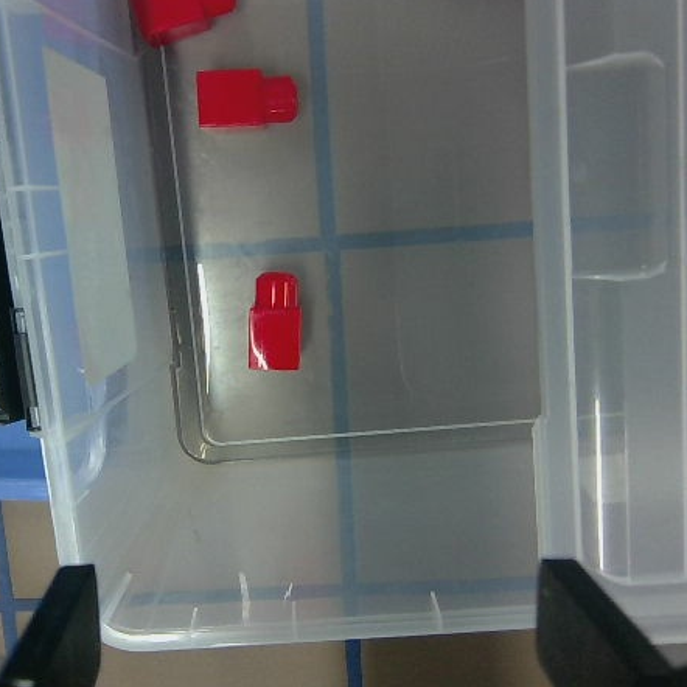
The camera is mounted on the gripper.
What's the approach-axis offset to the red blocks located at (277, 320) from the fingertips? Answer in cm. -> 28 centimeters
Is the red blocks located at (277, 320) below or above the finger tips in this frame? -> Above
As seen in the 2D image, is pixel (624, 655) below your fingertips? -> Yes
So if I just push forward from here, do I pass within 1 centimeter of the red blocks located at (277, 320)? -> No
